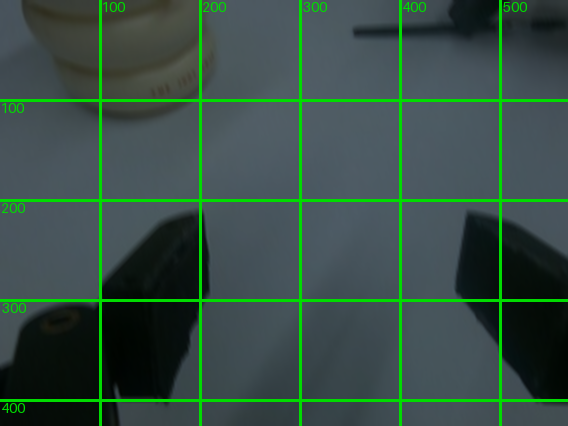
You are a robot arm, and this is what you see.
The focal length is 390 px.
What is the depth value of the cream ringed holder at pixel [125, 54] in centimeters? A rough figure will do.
21 centimetres

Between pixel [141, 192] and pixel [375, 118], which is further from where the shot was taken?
pixel [375, 118]

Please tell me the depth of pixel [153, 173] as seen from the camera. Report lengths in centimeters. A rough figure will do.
23 centimetres

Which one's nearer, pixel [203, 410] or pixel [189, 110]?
pixel [203, 410]

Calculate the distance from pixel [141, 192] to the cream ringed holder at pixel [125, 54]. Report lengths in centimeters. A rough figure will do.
8 centimetres

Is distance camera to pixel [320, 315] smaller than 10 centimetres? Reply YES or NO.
NO

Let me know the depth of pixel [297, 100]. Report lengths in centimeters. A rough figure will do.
26 centimetres

